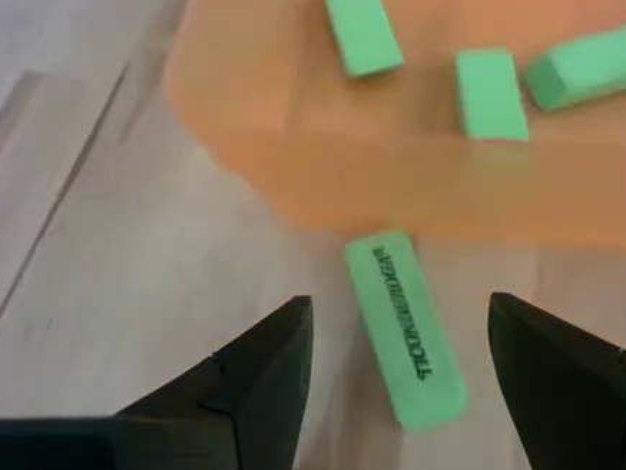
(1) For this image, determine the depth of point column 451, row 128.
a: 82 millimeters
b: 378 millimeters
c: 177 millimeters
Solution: c
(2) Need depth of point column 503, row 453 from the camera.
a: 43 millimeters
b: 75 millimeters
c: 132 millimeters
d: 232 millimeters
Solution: c
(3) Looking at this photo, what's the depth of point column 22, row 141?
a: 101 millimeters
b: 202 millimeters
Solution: b
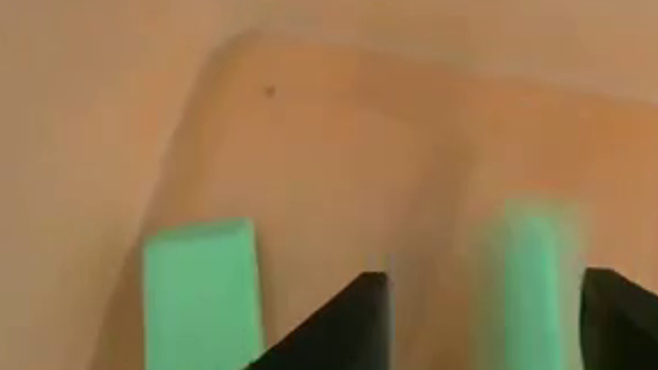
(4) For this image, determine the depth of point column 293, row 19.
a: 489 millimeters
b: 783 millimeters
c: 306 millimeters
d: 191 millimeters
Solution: d
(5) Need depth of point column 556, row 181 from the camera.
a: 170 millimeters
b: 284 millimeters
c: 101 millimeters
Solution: a
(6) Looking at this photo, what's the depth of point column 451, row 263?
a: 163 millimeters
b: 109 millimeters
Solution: a
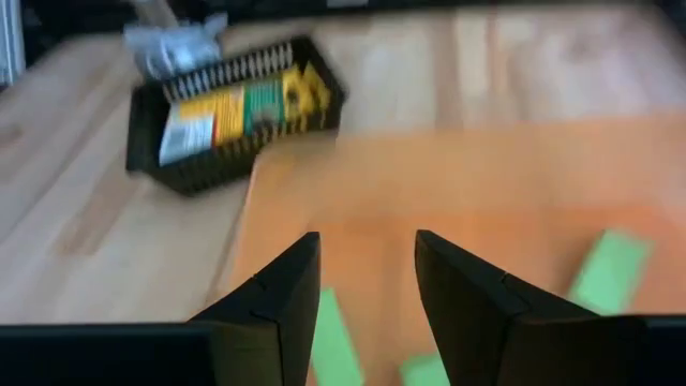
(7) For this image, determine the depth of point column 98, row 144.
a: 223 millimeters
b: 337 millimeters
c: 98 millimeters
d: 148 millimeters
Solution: b
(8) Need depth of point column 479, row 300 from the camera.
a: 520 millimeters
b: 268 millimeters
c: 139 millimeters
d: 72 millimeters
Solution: d
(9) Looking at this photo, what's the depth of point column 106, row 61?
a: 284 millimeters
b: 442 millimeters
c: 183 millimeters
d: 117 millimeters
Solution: b
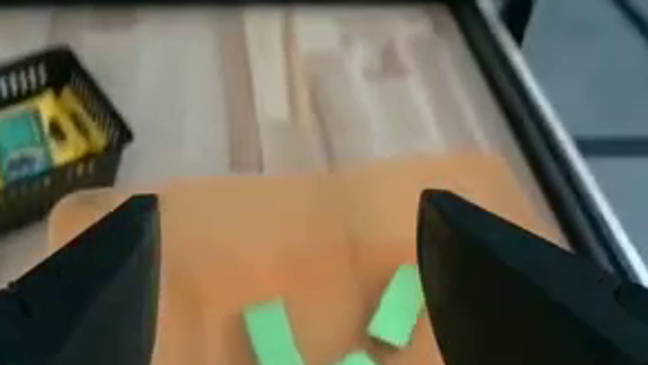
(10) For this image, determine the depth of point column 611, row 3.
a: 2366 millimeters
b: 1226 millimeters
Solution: a
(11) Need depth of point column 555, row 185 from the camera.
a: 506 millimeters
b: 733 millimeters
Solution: a
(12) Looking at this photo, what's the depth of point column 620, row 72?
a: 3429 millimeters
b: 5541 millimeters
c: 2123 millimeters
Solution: c
